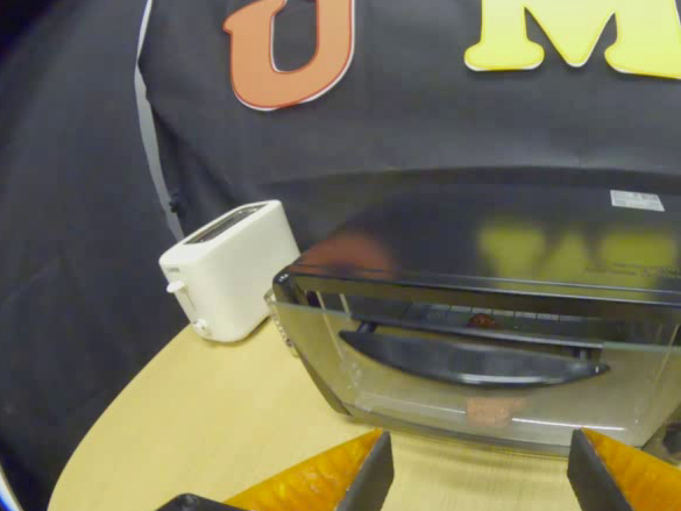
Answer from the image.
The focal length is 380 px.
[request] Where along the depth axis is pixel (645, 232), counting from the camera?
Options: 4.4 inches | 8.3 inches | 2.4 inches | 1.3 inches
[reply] 8.3 inches
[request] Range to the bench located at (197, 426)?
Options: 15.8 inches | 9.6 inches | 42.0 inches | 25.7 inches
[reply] 15.8 inches
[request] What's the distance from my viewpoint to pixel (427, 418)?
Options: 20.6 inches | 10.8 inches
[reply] 10.8 inches
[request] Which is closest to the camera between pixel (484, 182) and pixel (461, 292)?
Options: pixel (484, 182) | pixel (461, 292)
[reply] pixel (461, 292)
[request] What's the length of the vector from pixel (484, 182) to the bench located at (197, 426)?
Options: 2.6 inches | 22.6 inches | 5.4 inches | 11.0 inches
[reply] 22.6 inches
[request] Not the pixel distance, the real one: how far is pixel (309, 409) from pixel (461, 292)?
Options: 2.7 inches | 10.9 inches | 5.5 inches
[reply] 10.9 inches
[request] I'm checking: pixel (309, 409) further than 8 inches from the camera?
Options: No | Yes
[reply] Yes
